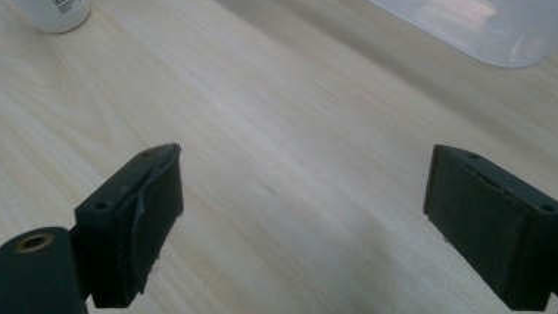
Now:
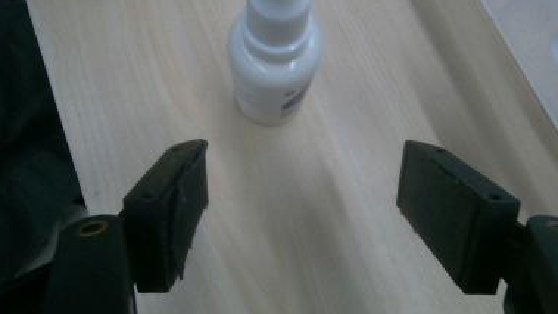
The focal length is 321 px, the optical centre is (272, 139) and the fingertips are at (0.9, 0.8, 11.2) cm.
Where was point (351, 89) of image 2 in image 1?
out of view
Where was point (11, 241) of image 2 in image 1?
out of view
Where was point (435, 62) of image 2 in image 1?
out of view
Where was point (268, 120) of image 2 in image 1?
[57, 23]
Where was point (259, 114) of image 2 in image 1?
[43, 18]
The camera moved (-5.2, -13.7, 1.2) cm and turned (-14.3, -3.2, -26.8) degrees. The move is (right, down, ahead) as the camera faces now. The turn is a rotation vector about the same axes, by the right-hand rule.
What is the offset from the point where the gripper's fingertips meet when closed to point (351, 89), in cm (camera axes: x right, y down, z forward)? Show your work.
Same point in image 1: out of view, so can't triangulate
Depth ~ 15.3 cm
Right of the camera = (x - centre x) * depth / focal length = (351 - 272) * 15.3 / 321 = 3.8 cm
Down from the camera = (y - centre y) * depth / focal length = (89 - 139) * 15.3 / 321 = -2.4 cm
From the fingertips = (right, down, depth) - fingertips = (3.8, -2.4, 15.3) - (0.9, 0.8, 11.2) = (2.9, -3.2, 4.1) cm
Would the fingertips close on that exact spot? no
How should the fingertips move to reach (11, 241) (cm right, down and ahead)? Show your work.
Same point in image 1: out of view, so can't triangulate
Depth ~ 17.8 cm
Right of the camera ~ -14.7 cm
Down from the camera ~ 5.7 cm
From the fingertips = (right, down, depth) - fingertips = (-14.7, 5.7, 17.8) - (0.9, 0.8, 11.2) = (-15.6, 4.9, 6.6) cm
Would the fingertips close on that exact spot? no
